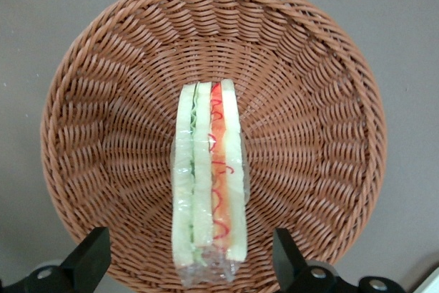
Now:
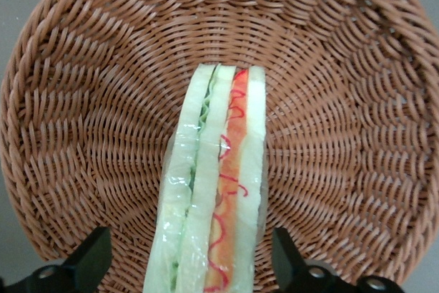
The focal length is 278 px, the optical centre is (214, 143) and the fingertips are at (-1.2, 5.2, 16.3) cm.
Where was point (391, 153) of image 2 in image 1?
[341, 125]
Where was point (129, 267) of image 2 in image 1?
[158, 254]
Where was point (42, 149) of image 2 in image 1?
[75, 171]
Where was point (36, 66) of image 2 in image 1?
[63, 109]
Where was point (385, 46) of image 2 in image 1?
[315, 49]
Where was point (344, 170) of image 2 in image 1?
[312, 145]
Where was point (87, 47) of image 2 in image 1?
[97, 88]
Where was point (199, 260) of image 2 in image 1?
[206, 219]
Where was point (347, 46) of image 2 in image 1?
[291, 52]
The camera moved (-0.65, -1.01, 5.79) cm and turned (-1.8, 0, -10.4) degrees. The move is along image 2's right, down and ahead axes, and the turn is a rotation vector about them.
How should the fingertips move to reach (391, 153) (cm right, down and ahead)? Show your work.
Same point in image 1: (341, 125)
Lens distortion: small
Corrected for the turn = (341, 125) rotated by (1.8, 0, 10.4) degrees = (343, 140)
Disparity in x = 343 - 391 = -48 px
Pixels from centre = 343 - 214 = 129 px
Depth = (focal length · move right - pixels from centre · move ahead) / disparity = (278 · (-0.65) - 129 · 5.79) / (-48) = (-180.7 - 746.91) / (-48) = -927.61 / (-48) = 19.3 cm
Right of the camera = (x - centre x) · depth / focal length = (391 - 214) · 19.3 / 278 = 12.3 cm
Down from the camera = (y - centre y) · depth / focal length = (153 - 143) · 19.3 / 278 = 0.7 cm
Offset = (right, down, depth) - fingertips = (12.3, 0.7, 19.3) - (-1.2, 5.2, 16.3) = (13.5, -4.5, 3.0) cm
Between the fingers? no
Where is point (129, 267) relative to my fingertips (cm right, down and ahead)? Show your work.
Same point in image 1: (158, 254)
Lens distortion: small
Corrected for the turn = (158, 254) rotated by (1.8, 0, 10.4) degrees = (141, 232)
Disparity in y = 232 - 267 = -35 px
Pixels from centre = 232 - 143 = 89 px
Depth = (focal length · move down - pixels from centre · move ahead) / disparity = (278 · (-1.01) - 89 · 5.79) / (-35) = (-280.78 - 515.31) / (-35) = -796.09 / (-35) = 22.7 cm
Right of the camera = (x - centre x) · depth / focal length = (129 - 214) · 22.7 / 278 = -6.9 cm
Down from the camera = (y - centre y) · depth / focal length = (267 - 143) · 22.7 / 278 = 10.1 cm
Offset = (right, down, depth) - fingertips = (-6.9, 10.1, 22.7) - (-1.2, 5.2, 16.3) = (-5.7, 4.9, 6.4) cm
Between the fingers? no
